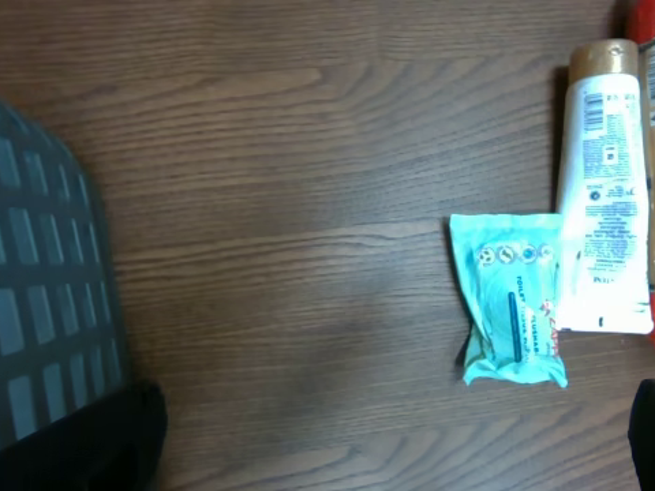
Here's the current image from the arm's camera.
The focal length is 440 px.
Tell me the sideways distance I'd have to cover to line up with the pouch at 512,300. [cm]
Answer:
8.7 cm right.
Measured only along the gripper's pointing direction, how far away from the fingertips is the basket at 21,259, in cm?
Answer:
~10.4 cm.
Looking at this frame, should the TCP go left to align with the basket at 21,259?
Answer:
Yes.
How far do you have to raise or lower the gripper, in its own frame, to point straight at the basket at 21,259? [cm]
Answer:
2.0 cm down.
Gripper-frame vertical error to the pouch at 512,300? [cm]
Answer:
10.3 cm down.
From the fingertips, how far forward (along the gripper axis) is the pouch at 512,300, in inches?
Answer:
~7.8 in.
